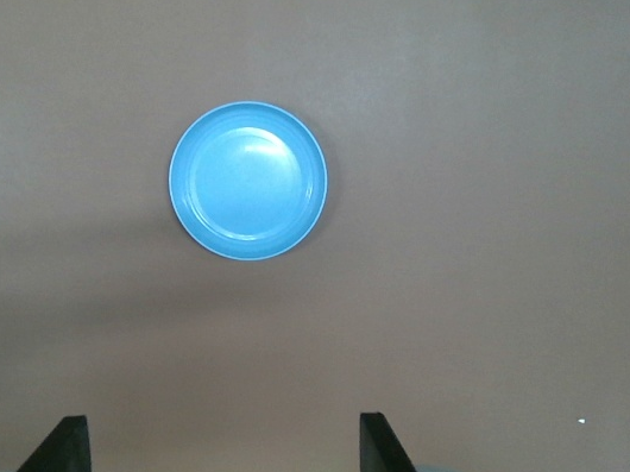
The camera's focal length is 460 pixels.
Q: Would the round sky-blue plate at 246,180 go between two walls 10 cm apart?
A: No
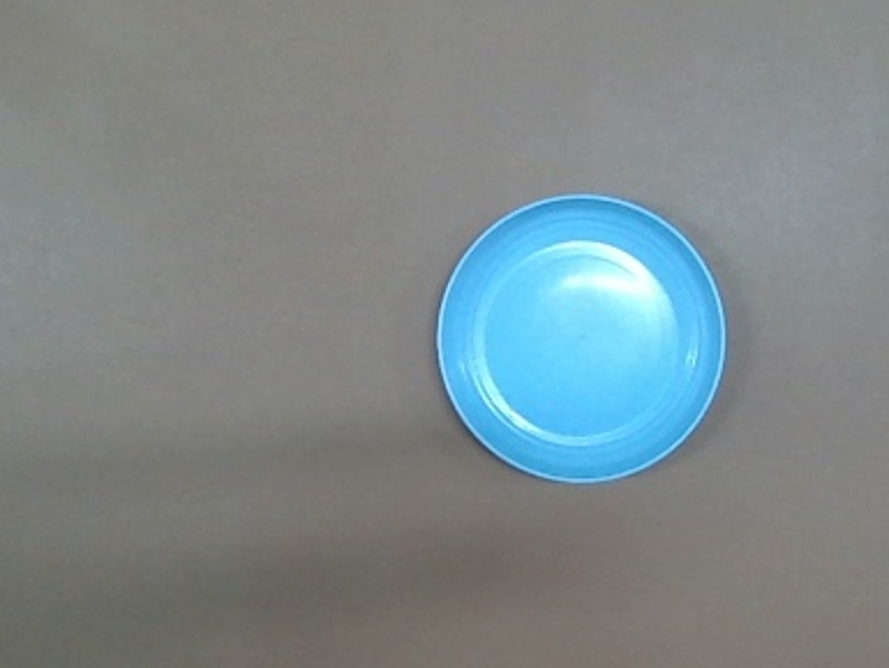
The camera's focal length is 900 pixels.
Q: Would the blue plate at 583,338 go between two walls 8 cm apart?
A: No
